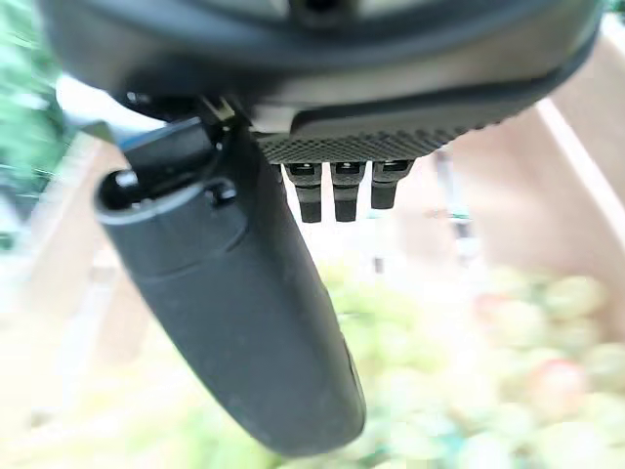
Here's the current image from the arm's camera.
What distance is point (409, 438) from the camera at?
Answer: Depth: 16.8 cm.
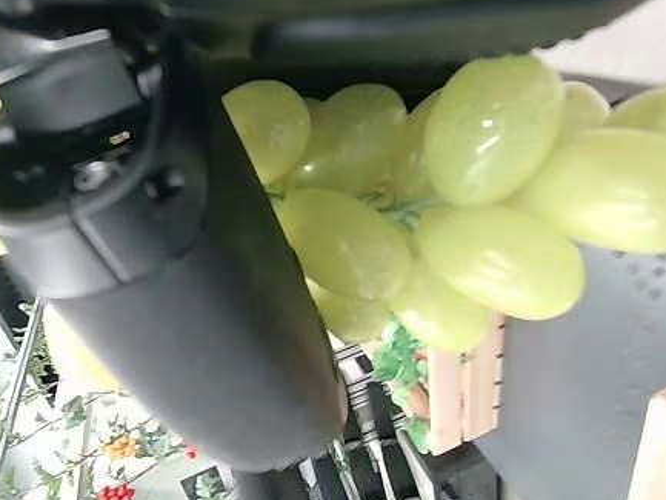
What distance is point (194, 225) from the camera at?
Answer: Depth: 5.2 cm.
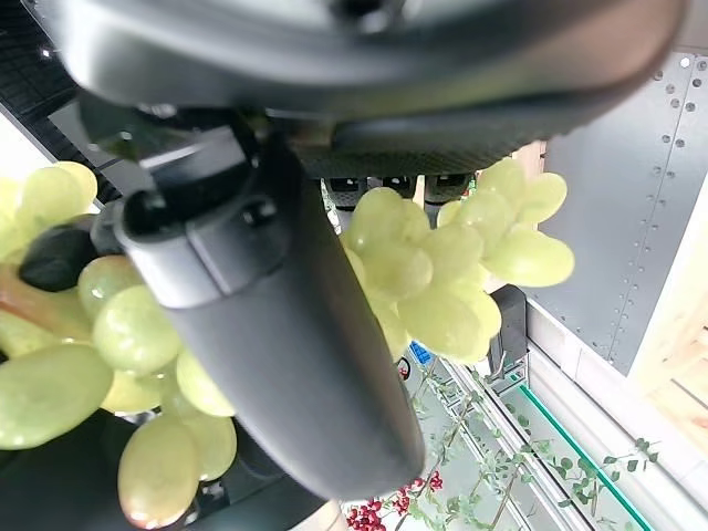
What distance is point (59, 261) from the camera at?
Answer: Depth: 8.0 cm.
